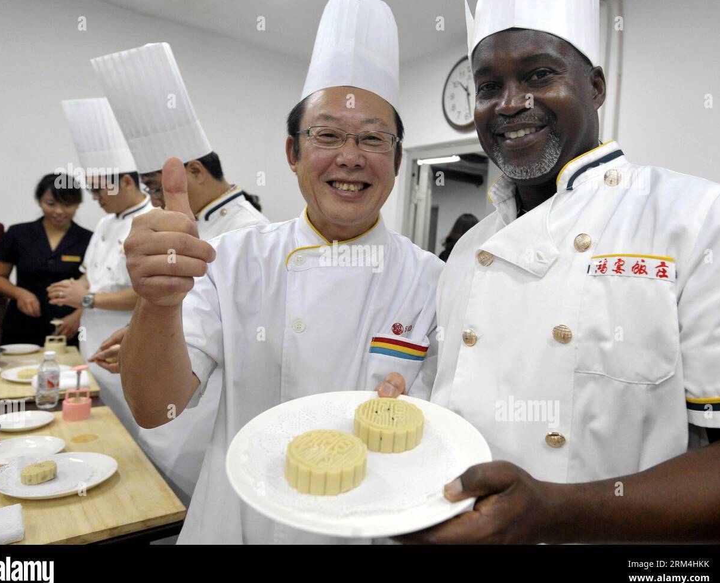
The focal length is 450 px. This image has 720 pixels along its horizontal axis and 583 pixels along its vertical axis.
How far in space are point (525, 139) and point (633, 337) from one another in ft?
1.74

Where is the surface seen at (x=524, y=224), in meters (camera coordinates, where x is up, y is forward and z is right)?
(0.17, 1.11, 0.40)

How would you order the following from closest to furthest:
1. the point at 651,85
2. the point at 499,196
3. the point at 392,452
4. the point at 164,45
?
the point at 392,452, the point at 499,196, the point at 164,45, the point at 651,85

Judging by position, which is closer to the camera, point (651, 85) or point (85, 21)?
point (651, 85)

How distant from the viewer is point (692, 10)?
325cm

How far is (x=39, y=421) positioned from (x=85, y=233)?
7.89ft

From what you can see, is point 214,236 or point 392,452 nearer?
point 392,452

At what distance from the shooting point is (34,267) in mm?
3633

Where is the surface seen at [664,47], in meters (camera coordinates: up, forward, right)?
(1.84, 3.38, 2.29)

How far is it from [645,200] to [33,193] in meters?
5.16

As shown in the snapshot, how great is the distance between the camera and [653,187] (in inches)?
39.4

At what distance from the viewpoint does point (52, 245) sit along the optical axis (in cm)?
367

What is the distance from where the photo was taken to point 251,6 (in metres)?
4.43

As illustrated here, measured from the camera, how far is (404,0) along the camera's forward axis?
4050mm

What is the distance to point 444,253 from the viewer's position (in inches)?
200

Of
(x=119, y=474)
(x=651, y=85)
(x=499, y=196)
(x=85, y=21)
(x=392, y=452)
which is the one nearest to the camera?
(x=392, y=452)

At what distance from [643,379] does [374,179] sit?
2.78ft

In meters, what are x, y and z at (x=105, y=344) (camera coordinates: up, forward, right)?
(-0.21, 1.77, -1.01)

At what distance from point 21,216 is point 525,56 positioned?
494 cm

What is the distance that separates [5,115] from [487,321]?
200 inches

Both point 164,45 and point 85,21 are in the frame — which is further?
point 85,21

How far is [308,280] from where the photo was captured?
4.48 feet

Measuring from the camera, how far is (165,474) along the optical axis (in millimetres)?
1971
